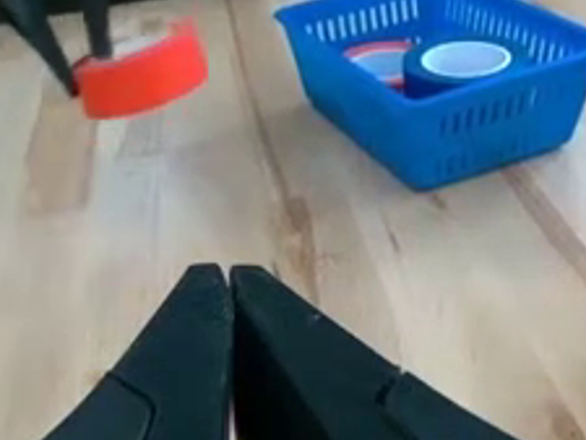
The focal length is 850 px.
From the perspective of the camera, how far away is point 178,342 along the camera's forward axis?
0.082 meters

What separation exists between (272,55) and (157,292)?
257mm

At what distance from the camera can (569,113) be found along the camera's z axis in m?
0.439

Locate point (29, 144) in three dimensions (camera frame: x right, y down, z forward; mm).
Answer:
(-164, -47, 510)

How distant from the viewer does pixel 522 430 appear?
1.004 feet

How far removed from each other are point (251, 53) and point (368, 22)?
90 millimetres

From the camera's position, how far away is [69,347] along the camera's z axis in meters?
0.353

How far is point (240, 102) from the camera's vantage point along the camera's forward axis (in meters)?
0.533

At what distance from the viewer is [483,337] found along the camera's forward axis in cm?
34.5

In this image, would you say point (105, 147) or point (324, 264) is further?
point (105, 147)

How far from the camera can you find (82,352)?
350mm

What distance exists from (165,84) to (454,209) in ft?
0.496

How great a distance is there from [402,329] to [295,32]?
21.6 centimetres

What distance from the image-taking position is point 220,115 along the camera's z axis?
0.518 meters

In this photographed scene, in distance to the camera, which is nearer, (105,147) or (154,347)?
(154,347)

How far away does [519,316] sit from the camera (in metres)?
0.353

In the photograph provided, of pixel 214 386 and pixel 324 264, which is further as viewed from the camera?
pixel 324 264

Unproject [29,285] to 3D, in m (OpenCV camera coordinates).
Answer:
(-0.125, 0.031, 0.392)

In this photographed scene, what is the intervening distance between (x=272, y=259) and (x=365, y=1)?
222mm

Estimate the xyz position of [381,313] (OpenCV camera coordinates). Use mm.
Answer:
(34, 38, 359)

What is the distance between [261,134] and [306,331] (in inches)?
16.24

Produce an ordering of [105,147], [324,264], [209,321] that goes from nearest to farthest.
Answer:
[209,321], [324,264], [105,147]

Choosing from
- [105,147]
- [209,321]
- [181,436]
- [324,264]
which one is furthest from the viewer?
[105,147]
